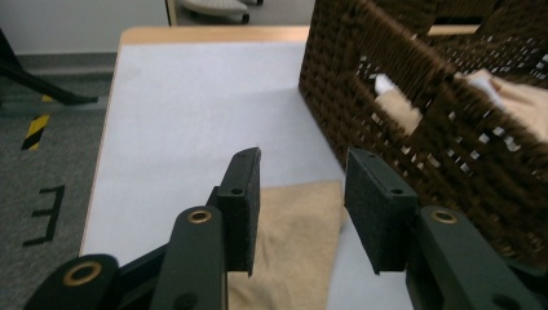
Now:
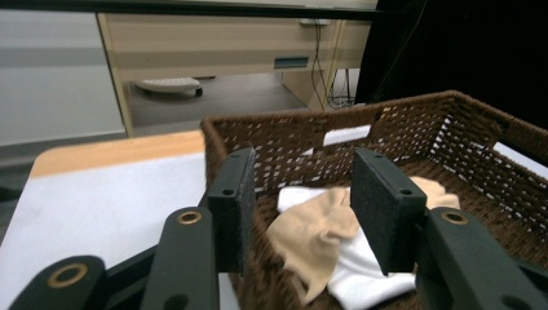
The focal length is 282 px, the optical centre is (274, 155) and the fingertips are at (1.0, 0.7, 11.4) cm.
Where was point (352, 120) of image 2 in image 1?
[468, 6]
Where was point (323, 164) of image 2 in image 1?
[424, 56]
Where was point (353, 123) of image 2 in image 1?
[468, 9]
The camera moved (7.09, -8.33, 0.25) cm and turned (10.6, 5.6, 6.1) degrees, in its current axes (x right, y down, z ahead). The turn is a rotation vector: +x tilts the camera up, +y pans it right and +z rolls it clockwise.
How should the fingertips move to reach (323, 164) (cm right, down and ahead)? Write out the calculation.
Same point in image 1: (424, 56)
Lens distortion: small
With the camera's turn undone = (424, 56) rotated by (-10.6, -5.6, -6.1) degrees = (377, 102)
Disparity in y = 102 - 164 = -62 px
Pixels from centre = 102 - 155 = -53 px
Depth = (focal length * move down - pixels from centre * move ahead) / disparity = (282 * (-8.33) - (-53) * 0.25) / (-62) = (-2349.06 - (-13.25)) / (-62) = -2335.81 / (-62) = 37.7 cm
Right of the camera = (x - centre x) * depth / focal length = (323 - 274) * 37.7 / 282 = 6.6 cm
Down from the camera = (y - centre y) * depth / focal length = (164 - 155) * 37.7 / 282 = 1.2 cm
From the fingertips = (right, down, depth) - fingertips = (6.6, 1.2, 37.7) - (1.0, 0.7, 11.4) = (5.6, 0.5, 26.3) cm
Between the fingers? no
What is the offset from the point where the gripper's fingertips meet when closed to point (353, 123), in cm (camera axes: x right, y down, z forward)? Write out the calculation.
Same point in image 1: (468, 9)
Lens distortion: small
With the camera's turn undone = (468, 9) rotated by (-10.6, -5.6, -6.1) degrees = (406, 60)
Disparity in y = 60 - 123 = -63 px
Pixels from centre = 60 - 155 = -95 px
Depth = (focal length * move down - pixels from centre * move ahead) / disparity = (282 * (-8.33) - (-95) * 0.25) / (-63) = (-2349.06 - (-23.75)) / (-63) = -2325.31 / (-63) = 36.9 cm
Right of the camera = (x - centre x) * depth / focal length = (353 - 274) * 36.9 / 282 = 10.3 cm
Down from the camera = (y - centre y) * depth / focal length = (123 - 155) * 36.9 / 282 = -4.2 cm
From the fingertips = (right, down, depth) - fingertips = (10.3, -4.2, 36.9) - (1.0, 0.7, 11.4) = (9.3, -4.9, 25.5) cm
Between the fingers? no
